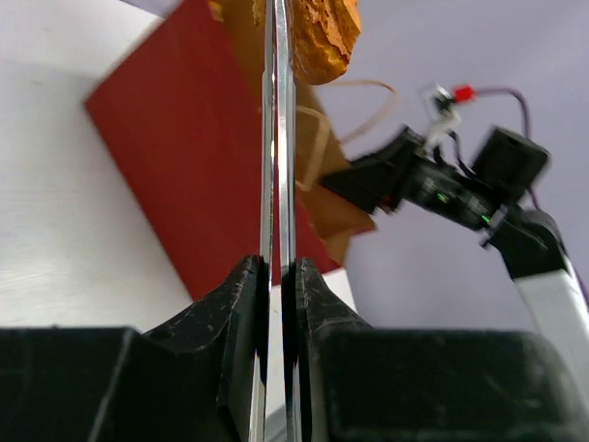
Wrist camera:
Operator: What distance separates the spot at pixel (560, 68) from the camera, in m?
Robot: The depth is 0.680 m.
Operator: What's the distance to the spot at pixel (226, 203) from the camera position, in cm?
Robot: The depth is 43.5 cm.
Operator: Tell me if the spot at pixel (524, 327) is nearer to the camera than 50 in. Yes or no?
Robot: yes
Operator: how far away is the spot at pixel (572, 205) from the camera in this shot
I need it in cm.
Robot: 69.1 cm, roughly.
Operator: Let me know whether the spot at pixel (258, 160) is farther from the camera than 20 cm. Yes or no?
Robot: yes
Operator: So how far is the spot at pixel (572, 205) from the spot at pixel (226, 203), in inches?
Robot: ~25.2 in
